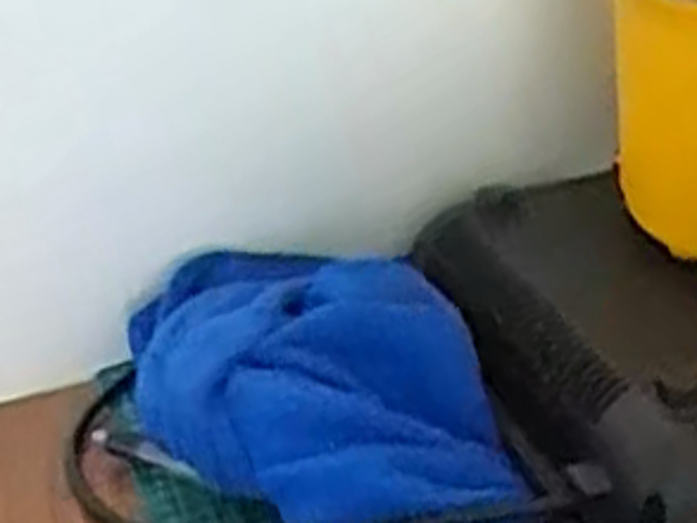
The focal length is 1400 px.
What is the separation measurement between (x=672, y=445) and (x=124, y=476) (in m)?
0.24

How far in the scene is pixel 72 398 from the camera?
0.68 metres

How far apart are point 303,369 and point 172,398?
0.05m

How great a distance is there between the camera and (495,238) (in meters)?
0.64

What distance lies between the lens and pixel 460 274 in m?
0.63

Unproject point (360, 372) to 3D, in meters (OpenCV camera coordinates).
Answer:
(0.005, 0.044, 0.562)

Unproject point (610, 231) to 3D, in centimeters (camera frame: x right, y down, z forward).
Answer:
(11.5, -1.3, 60.8)

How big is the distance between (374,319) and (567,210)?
0.12m

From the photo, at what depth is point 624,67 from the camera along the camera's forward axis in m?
0.58

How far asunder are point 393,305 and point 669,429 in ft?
0.43

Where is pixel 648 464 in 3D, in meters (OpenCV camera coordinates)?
(0.107, 0.073, 0.493)

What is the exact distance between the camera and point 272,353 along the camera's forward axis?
57.1cm

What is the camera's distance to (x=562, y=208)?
642mm

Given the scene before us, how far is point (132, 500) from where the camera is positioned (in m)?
0.60

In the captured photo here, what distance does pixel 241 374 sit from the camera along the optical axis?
0.56 meters

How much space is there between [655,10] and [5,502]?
34.2 centimetres

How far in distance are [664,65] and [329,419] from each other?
19.6cm

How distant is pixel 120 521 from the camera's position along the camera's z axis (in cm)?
59.3
